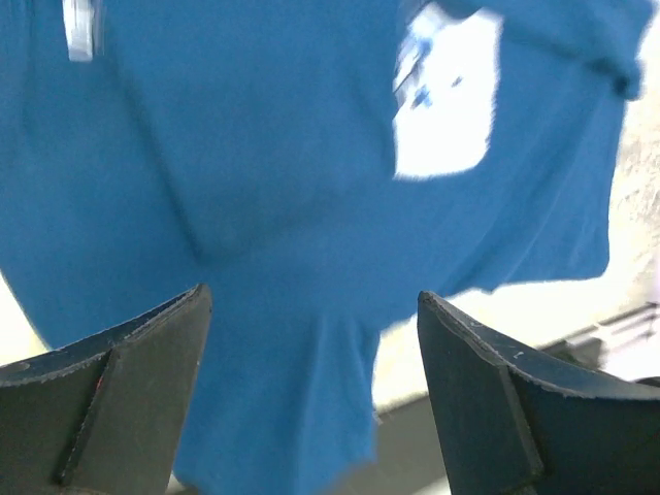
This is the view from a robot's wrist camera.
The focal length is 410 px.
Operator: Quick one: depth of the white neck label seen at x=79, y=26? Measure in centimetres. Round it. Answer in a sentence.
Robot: Looking through the camera, the white neck label seen at x=79, y=26 is about 19 centimetres away.
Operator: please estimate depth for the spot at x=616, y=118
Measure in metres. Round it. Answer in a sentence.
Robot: The spot at x=616, y=118 appears at a camera distance of 0.47 metres.
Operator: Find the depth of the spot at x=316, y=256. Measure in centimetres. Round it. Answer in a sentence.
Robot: Looking through the camera, the spot at x=316, y=256 is about 29 centimetres away.
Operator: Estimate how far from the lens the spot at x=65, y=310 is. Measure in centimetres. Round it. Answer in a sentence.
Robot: From where the picture was taken, the spot at x=65, y=310 is about 21 centimetres away.
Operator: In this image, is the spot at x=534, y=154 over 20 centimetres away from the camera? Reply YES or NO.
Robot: YES.
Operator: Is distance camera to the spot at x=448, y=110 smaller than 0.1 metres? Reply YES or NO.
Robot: NO.
